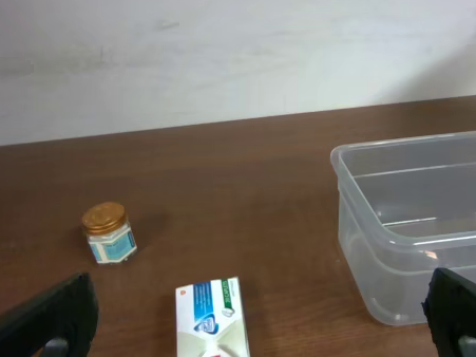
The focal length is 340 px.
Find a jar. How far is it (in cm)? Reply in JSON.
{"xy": [108, 229], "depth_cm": 31.7}
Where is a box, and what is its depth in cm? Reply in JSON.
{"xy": [211, 320], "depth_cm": 24.8}
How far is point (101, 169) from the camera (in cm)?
50.1
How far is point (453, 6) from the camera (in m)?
0.600
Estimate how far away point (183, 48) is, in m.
0.565
